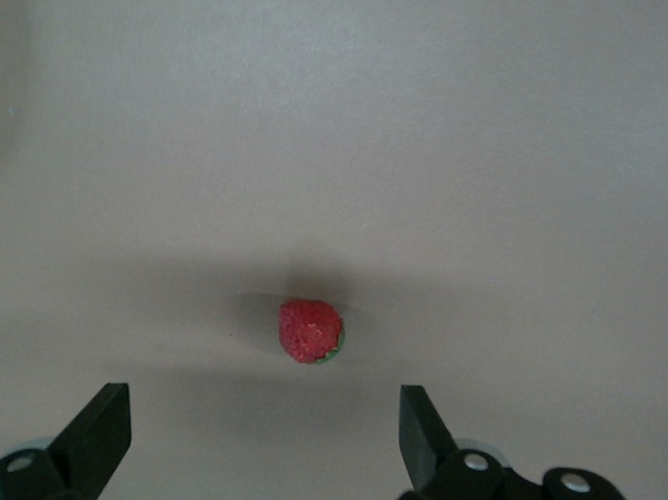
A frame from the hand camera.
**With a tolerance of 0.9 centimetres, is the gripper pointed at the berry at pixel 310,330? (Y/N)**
N

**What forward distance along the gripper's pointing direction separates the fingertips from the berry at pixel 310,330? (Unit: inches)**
Estimated 1.9 inches.

